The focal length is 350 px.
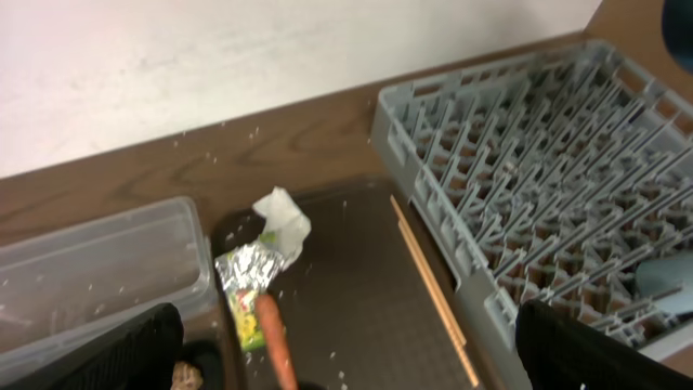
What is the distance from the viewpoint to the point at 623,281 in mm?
501

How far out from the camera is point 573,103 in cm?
68.1

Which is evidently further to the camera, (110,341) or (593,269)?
(593,269)

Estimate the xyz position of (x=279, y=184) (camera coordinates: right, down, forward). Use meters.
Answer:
(-0.115, -0.018, 0.587)

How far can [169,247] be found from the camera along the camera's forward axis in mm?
494

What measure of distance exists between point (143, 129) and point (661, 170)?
90.2 cm

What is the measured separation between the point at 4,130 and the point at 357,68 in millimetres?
580

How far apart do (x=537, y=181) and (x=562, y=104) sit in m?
0.208

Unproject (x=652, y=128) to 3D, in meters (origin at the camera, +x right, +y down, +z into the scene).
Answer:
(0.553, -0.123, 0.634)

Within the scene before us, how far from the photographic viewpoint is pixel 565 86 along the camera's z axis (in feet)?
2.287

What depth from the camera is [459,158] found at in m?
0.604

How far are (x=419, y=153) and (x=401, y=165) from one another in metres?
0.085

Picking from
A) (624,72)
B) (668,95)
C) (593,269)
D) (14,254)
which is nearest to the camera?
(14,254)

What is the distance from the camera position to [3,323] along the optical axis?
17.71 inches

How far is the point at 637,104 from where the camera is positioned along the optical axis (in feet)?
2.084

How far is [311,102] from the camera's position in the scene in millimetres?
699

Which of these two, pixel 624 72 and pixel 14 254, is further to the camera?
pixel 624 72

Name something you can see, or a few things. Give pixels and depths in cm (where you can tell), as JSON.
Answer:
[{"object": "grey peg-lattice dishwasher rack", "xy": [520, 142]}, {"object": "textured dark brown tray", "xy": [357, 272], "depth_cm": 50.3}, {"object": "clear plastic tub", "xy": [99, 272]}, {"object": "slim orange carrot", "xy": [276, 341], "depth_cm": 42.7}, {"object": "crumpled white tissue", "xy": [284, 218], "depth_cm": 53.2}]
